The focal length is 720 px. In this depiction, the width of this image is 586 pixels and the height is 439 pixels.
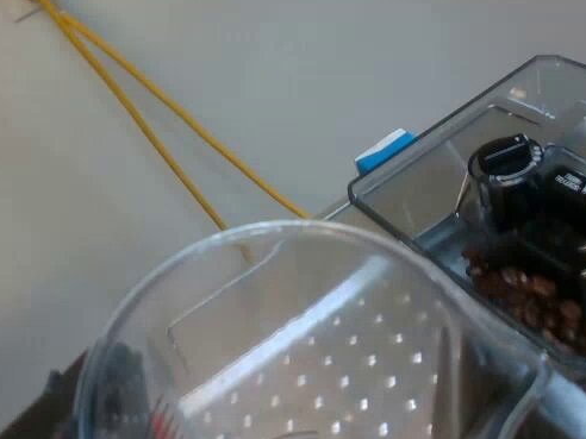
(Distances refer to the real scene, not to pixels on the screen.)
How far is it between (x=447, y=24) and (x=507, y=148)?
97.0 cm

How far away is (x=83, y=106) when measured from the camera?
102.4cm

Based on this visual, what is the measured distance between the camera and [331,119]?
1.225 meters

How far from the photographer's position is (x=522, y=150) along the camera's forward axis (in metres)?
0.338

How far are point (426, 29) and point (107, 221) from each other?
0.618 metres

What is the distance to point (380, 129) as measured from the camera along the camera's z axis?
4.206ft

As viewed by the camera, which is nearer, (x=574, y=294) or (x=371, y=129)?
(x=574, y=294)

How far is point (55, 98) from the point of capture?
1.000 metres

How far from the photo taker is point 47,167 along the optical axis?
3.413ft

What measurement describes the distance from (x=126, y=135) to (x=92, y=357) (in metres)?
1.002

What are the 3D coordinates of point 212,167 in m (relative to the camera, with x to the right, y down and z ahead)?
(-0.129, -0.084, 1.155)

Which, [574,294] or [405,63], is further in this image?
[405,63]

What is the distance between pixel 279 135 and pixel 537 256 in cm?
89.7

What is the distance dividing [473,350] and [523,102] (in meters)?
0.297

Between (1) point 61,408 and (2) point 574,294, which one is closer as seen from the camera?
(1) point 61,408

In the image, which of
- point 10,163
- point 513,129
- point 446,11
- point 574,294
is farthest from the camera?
point 446,11

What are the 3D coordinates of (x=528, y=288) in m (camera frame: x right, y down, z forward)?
(0.105, 0.031, 0.329)

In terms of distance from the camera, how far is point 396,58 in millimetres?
1231

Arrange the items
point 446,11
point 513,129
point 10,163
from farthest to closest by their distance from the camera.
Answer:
point 446,11 → point 10,163 → point 513,129

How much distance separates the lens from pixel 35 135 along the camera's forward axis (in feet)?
3.319

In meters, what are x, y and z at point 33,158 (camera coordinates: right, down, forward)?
(-0.370, -0.087, 1.026)

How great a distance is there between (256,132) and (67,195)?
0.313 m

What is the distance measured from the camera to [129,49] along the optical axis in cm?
101.9
